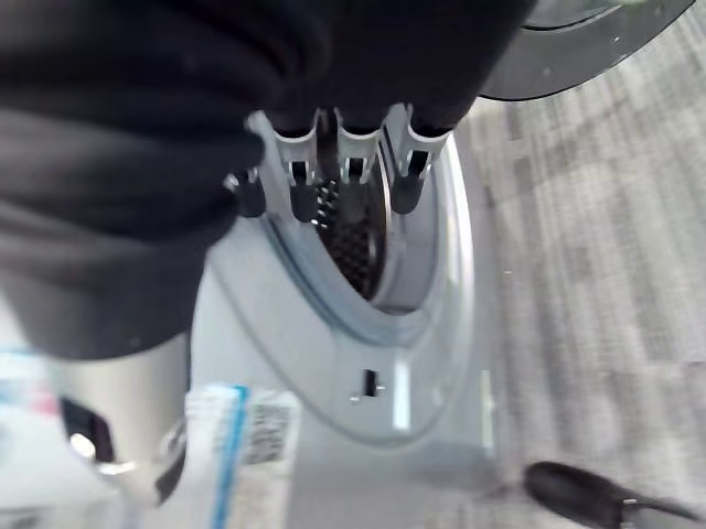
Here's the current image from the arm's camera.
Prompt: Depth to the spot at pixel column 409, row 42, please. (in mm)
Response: 69 mm.

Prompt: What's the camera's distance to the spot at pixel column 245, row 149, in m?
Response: 0.069 m.

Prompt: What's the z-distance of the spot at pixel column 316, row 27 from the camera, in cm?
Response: 6.0 cm.

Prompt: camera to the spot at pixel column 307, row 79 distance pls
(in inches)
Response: 2.9 in.

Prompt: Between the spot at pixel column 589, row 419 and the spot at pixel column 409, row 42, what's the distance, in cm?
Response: 71.2 cm.

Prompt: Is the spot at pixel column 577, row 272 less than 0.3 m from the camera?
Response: Nope.

